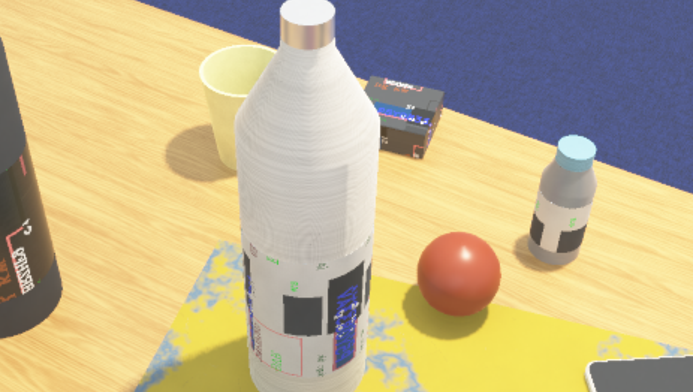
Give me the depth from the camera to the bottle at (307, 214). ~565 mm.
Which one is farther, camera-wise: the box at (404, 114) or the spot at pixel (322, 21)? The box at (404, 114).
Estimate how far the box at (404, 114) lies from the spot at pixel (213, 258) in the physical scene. ~237 mm.
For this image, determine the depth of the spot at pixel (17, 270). ~706 mm.
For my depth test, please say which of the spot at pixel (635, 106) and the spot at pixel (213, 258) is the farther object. The spot at pixel (635, 106).
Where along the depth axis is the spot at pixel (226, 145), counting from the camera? ~871 mm.
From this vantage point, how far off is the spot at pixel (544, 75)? ~2464 mm.
